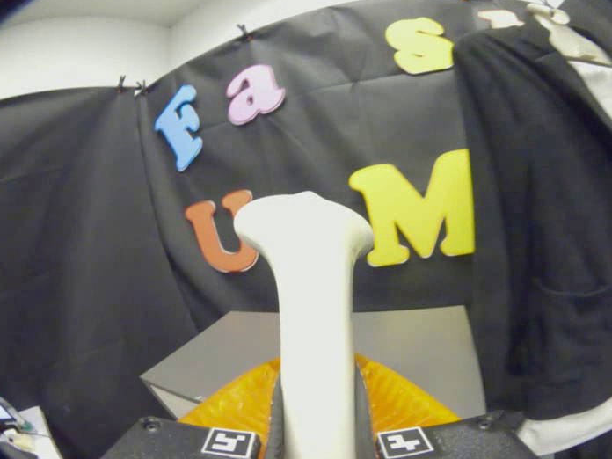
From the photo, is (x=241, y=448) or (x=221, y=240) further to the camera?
(x=221, y=240)

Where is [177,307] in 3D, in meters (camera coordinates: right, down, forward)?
(-0.515, 0.342, 0.999)

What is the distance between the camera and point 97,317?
0.707 m

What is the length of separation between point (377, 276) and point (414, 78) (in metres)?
0.642

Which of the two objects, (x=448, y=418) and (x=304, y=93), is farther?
(x=304, y=93)

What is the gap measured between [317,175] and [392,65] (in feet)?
1.405

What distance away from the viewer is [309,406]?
3.58 inches

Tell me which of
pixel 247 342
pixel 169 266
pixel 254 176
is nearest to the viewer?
pixel 247 342

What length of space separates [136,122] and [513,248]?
129.9 cm

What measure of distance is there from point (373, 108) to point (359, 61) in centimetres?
18.0

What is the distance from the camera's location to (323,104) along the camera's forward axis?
0.721m

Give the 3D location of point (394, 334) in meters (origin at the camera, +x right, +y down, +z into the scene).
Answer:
(0.140, 0.192, 0.408)

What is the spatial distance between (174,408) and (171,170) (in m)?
0.905

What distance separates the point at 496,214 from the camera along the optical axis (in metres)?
0.263

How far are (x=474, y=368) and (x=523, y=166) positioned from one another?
284 millimetres

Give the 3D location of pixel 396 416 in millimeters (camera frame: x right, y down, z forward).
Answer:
(31, 75, 75)

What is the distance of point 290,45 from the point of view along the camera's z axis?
0.710 m

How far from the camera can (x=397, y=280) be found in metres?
0.736

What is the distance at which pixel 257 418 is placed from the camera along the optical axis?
77mm

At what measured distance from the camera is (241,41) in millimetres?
761

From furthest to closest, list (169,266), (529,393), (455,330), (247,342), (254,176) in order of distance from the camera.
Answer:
(169,266) → (254,176) → (247,342) → (455,330) → (529,393)

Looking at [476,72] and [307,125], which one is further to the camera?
[307,125]

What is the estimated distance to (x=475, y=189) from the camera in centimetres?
29.0
